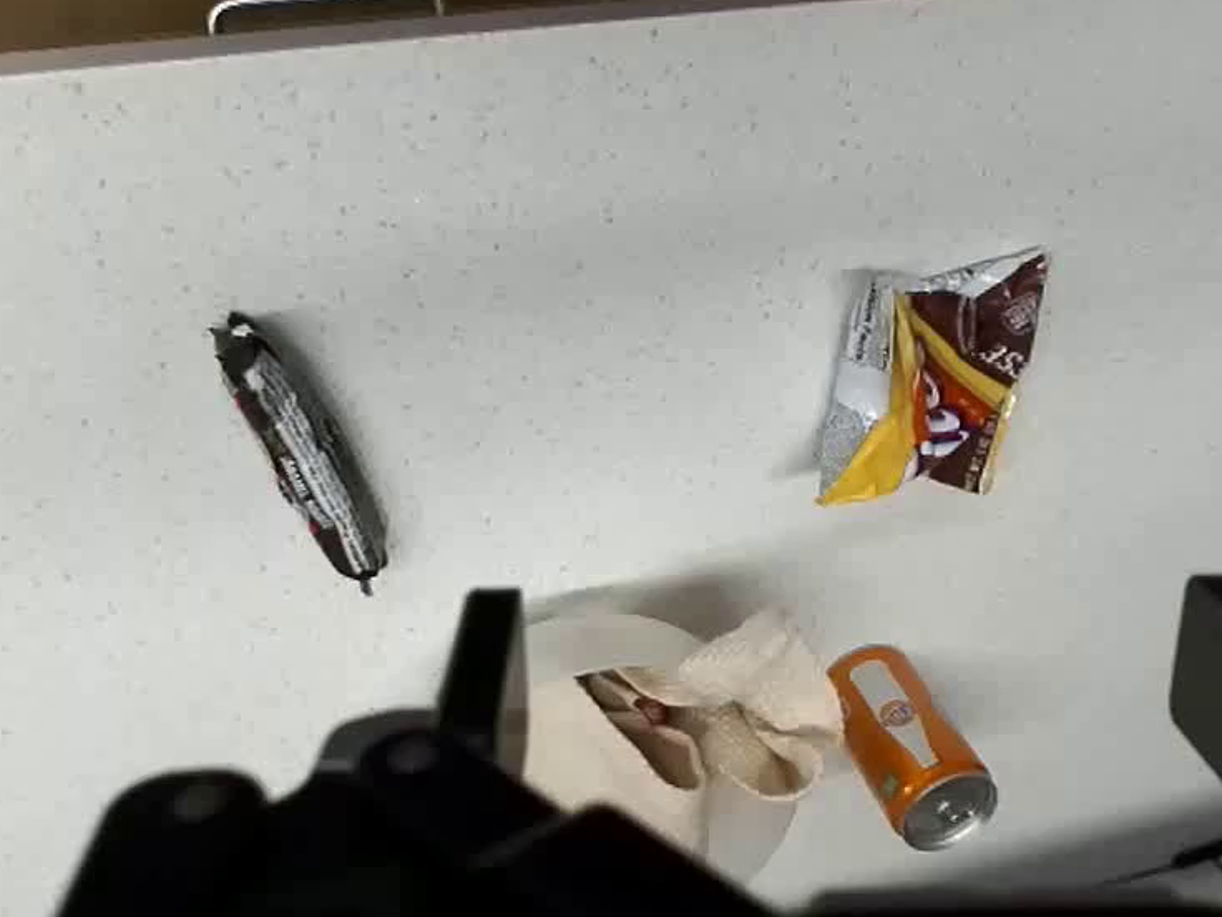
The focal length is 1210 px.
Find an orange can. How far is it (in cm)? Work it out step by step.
Location: (925, 776)
Edges: (840, 658), (965, 833)
Apparent size = sqrt((965 - 840)**2 + (833 - 658)**2) = 215 px
Physical size ~ 11.2 cm
Depth = focal length * physical size / apparent size = 1210 * 11.2 / 215 = 63.0 cm
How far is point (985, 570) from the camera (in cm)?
67.5
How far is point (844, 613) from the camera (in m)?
0.664
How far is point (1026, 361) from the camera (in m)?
0.605
